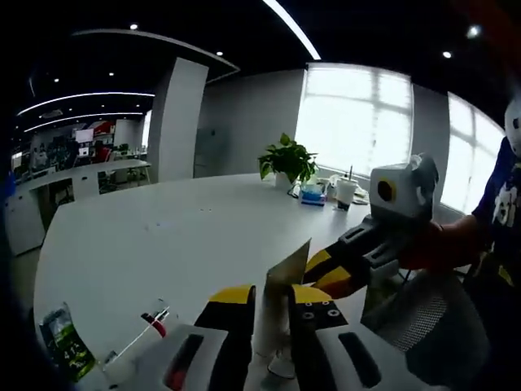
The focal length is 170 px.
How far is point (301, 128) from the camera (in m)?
2.282
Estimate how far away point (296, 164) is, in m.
1.072
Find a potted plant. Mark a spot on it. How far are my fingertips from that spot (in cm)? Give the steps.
Where the fingertips would meet: at (265, 272), depth ≈ 12.4 cm
Potted plant: at (290, 160), depth ≈ 106.1 cm
Forward = object depth - fingertip depth = 106.1 - 12.4 = 93.7 cm
Right of the fingertips ≈ 14.0 cm
Down from the fingertips ≈ -33.6 cm
Straight-line distance = √(forward² + right² + down²) = √(93.7² + 14.0² + (-33.6)²) = 100.5 cm
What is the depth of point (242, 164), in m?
2.855
